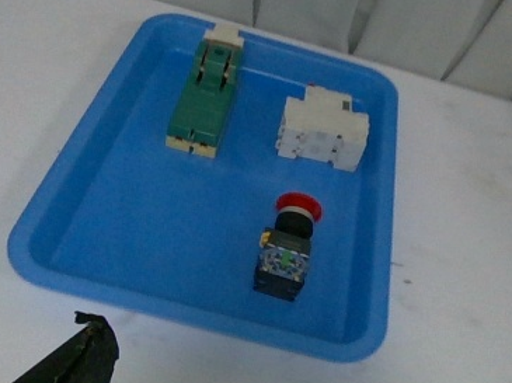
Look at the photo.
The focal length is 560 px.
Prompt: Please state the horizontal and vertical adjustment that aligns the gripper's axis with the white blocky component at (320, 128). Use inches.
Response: right 1.0 inches, down 4.2 inches

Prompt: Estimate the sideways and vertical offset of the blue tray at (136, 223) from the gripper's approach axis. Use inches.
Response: left 4.7 inches, down 6.0 inches

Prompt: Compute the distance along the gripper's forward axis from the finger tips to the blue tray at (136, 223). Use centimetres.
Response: 28.6 centimetres

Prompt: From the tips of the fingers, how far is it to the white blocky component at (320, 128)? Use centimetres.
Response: 38.5 centimetres

